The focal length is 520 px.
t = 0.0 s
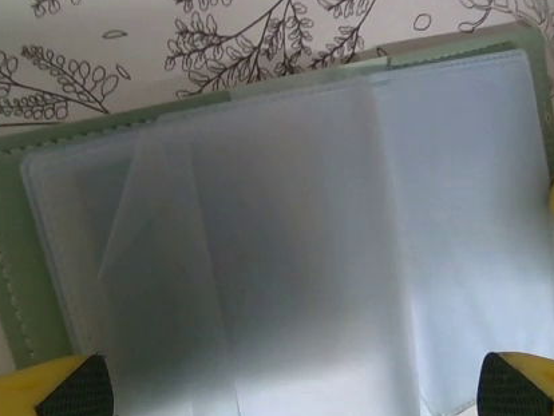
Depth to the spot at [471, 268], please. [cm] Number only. 14.7
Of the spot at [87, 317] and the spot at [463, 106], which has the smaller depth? spot at [87, 317]
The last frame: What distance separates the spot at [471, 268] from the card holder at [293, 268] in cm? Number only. 5.8
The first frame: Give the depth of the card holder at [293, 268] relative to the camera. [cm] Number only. 12.0
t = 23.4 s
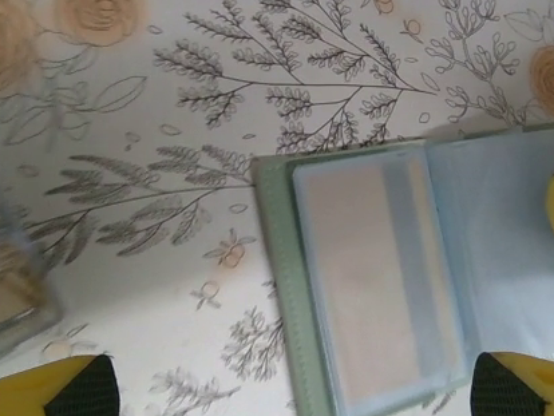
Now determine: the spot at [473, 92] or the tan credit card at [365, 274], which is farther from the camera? spot at [473, 92]
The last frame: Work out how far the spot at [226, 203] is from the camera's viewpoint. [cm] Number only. 18.9
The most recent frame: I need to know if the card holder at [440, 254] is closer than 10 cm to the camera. no
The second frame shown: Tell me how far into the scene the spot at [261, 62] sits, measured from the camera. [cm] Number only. 20.0
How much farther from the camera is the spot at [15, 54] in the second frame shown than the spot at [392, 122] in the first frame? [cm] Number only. 3.5
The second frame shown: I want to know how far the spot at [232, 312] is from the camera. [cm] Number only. 18.7
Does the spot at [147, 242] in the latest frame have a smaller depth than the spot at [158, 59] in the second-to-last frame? no
